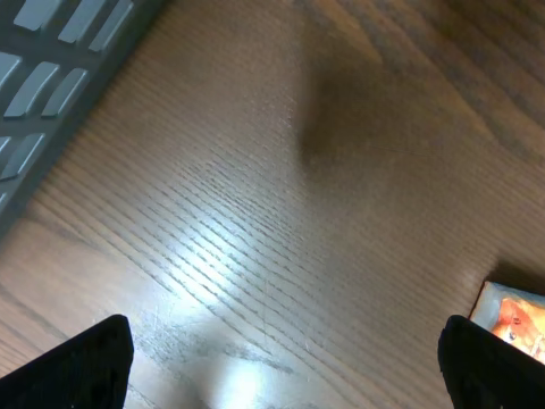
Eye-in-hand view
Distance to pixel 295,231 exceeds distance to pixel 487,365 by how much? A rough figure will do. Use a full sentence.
Pixel 295,231 is more remote from the camera than pixel 487,365 by 146 mm.
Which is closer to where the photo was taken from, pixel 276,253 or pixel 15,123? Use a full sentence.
Checking pixel 276,253 against pixel 15,123, the one with less depth is pixel 15,123.
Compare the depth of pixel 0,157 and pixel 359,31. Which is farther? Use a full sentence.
When pixel 0,157 and pixel 359,31 are compared by camera distance, the farther is pixel 359,31.
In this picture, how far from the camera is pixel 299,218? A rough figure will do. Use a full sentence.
In this image, the depth of pixel 299,218 is roughly 217 mm.
